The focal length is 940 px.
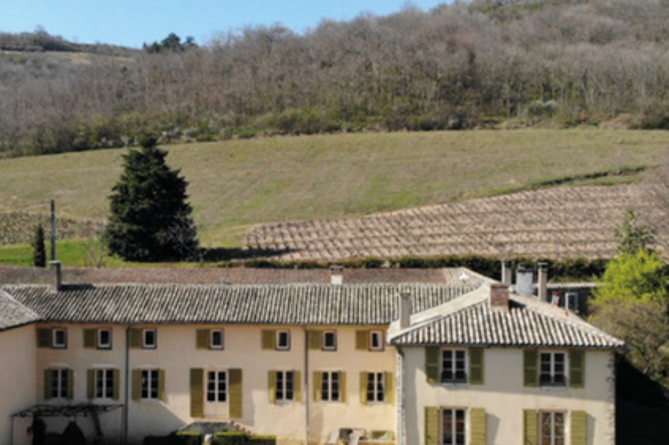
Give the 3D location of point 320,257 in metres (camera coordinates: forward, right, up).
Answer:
(60.33, -0.94, -2.27)

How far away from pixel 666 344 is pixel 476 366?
18.1 m

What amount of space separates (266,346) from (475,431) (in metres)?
8.97

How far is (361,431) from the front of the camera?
32050mm

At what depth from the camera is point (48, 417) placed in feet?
102

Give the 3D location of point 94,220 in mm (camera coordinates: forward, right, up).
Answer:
(73332, -18896, 113)

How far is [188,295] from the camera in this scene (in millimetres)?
33791

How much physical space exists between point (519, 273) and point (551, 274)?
17876mm

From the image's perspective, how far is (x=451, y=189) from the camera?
79.2m

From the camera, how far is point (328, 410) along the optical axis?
32.2 meters

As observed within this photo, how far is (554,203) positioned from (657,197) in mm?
16007

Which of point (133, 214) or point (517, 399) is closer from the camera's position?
point (517, 399)

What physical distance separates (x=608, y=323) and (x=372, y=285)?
36.9ft

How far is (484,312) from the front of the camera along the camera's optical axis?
27632mm

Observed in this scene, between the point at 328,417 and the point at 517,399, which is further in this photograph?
the point at 328,417

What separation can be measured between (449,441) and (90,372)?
43.7 ft

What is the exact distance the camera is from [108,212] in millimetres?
74838

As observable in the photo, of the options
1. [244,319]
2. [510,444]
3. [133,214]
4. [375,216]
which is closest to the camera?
[510,444]

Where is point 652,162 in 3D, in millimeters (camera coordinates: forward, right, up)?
(80170, 25968, 4732)

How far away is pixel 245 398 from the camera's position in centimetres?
3203

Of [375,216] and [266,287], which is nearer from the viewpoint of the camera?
[266,287]

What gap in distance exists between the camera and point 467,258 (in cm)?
5379

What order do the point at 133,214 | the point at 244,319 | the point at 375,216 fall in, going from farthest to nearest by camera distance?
1. the point at 375,216
2. the point at 133,214
3. the point at 244,319
